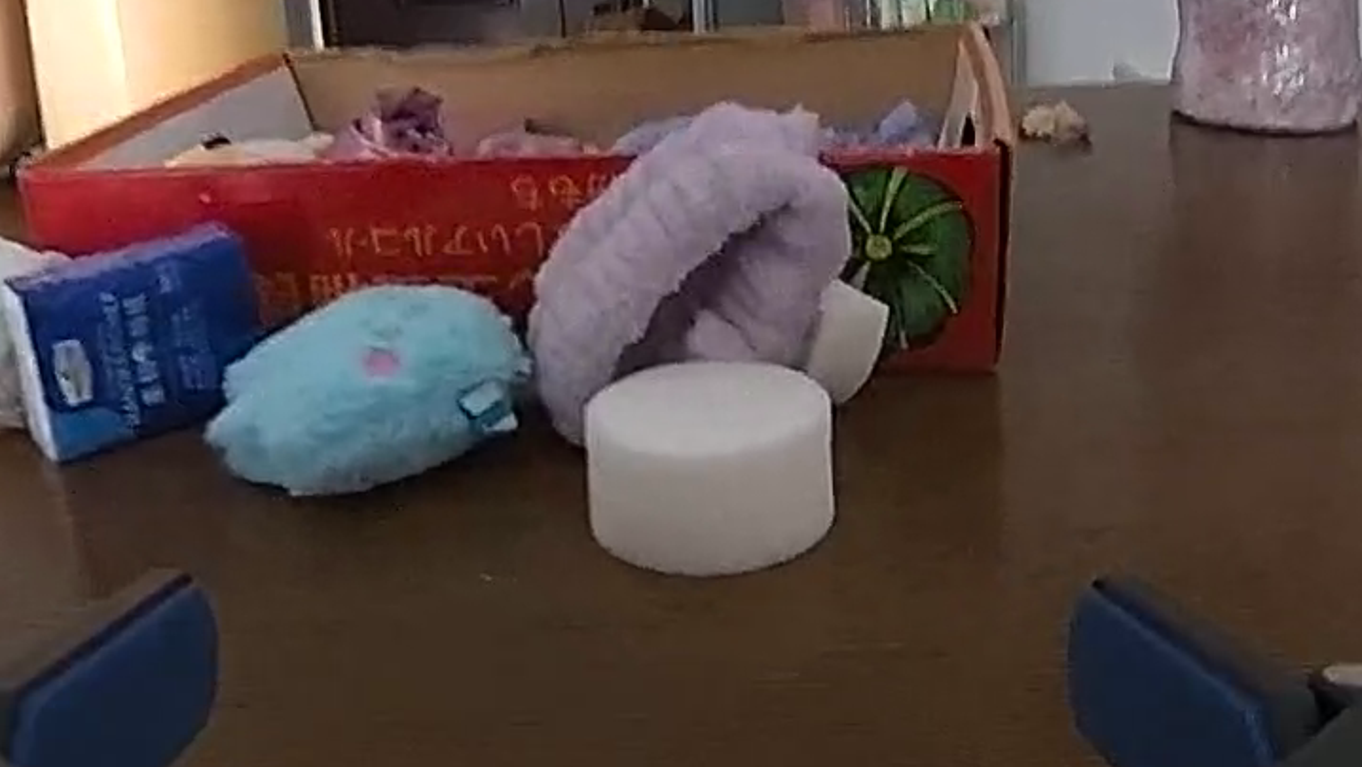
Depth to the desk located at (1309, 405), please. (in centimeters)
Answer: 36.7 centimeters
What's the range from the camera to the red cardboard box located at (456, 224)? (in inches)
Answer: 16.4 inches
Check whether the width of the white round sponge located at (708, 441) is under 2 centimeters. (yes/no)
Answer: No
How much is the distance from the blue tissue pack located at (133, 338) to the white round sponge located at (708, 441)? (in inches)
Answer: 7.2 inches
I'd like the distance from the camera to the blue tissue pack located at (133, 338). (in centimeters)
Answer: 39.0 centimeters
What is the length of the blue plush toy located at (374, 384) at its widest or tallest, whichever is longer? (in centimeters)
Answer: 8.5 centimeters
